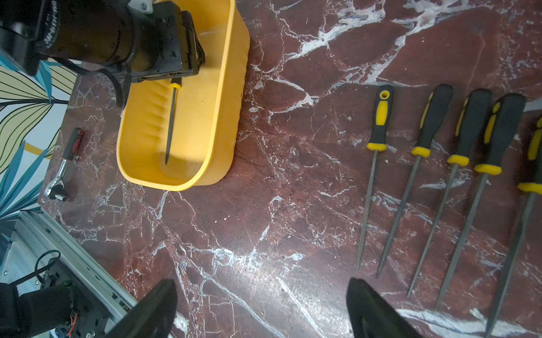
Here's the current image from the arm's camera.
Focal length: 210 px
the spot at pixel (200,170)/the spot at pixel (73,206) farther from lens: The spot at pixel (73,206)
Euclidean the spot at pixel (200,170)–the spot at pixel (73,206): 15 in
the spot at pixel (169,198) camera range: 13 in
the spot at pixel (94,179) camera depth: 16 in
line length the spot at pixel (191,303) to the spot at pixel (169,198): 6 in
